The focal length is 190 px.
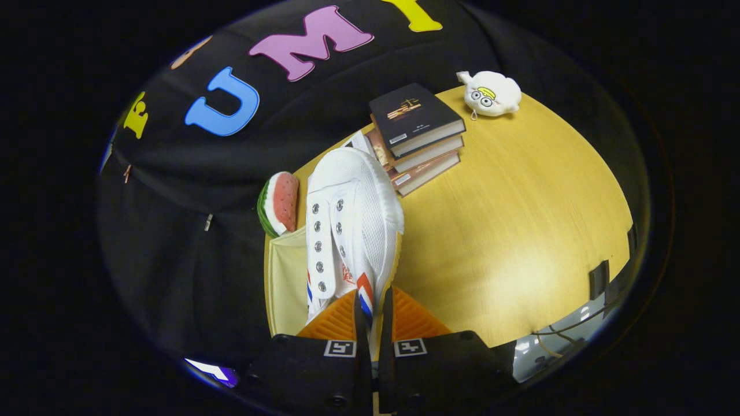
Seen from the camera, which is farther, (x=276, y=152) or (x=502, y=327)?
(x=276, y=152)

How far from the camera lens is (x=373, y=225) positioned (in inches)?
5.13

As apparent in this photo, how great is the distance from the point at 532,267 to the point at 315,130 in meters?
0.872

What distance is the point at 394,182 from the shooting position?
0.420m

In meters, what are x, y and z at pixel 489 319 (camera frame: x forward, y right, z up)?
(0.255, 0.215, -0.223)

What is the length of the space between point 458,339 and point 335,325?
6.5cm

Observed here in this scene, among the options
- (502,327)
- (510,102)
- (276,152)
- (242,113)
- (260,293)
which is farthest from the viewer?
(260,293)

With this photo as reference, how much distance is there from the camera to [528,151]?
1.025 feet

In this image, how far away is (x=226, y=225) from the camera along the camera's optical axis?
0.921m

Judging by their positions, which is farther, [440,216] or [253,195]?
[253,195]

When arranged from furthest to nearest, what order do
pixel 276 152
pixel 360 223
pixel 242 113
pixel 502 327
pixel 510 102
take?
pixel 276 152 → pixel 242 113 → pixel 510 102 → pixel 502 327 → pixel 360 223

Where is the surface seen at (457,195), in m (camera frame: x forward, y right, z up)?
(0.379, 0.178, 0.050)

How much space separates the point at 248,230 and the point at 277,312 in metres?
0.922

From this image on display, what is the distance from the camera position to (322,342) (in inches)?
2.50

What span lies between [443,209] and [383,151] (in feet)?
0.783

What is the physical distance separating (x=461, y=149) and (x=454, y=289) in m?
0.368

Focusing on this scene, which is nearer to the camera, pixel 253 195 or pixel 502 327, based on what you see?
pixel 502 327

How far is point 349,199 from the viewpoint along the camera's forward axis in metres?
0.142

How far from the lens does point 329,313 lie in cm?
9.9

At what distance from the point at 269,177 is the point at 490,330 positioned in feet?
3.493

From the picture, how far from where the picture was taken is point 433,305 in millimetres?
321

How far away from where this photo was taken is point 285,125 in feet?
2.067

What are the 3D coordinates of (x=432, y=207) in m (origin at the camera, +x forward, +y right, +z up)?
(0.400, 0.126, 0.021)
